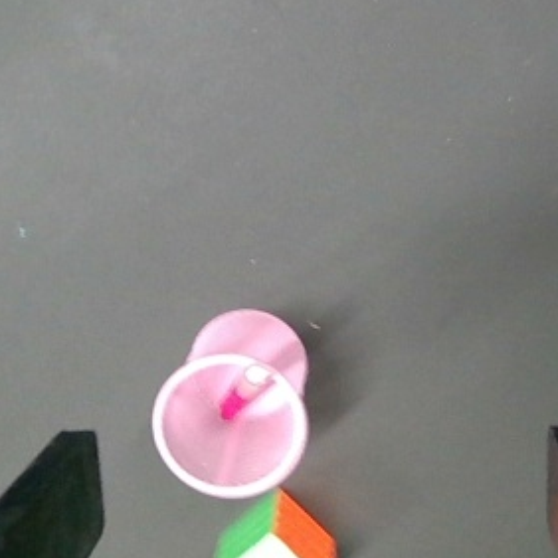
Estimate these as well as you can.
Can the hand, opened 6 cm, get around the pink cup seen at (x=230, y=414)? No.
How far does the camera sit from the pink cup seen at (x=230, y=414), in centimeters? Maybe 52.2 cm.
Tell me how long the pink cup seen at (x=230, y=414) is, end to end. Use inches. Roughly 4.8 in.
